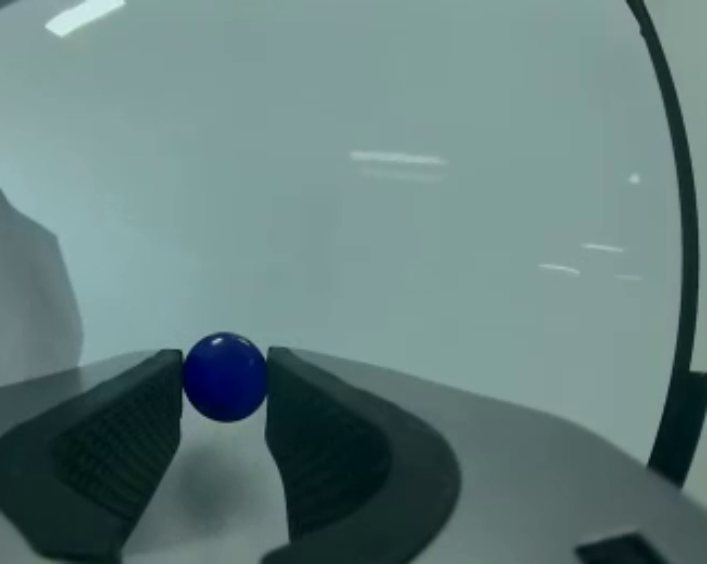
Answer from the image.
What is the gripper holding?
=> A shiny dark blue ball.
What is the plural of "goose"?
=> Geese.
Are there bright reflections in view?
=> Yes, several streaks.
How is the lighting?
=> The light is dim and slightly greenish, with a few bright reflections.
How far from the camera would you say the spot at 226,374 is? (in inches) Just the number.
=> 4.1
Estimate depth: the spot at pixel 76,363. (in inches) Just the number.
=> 4.6
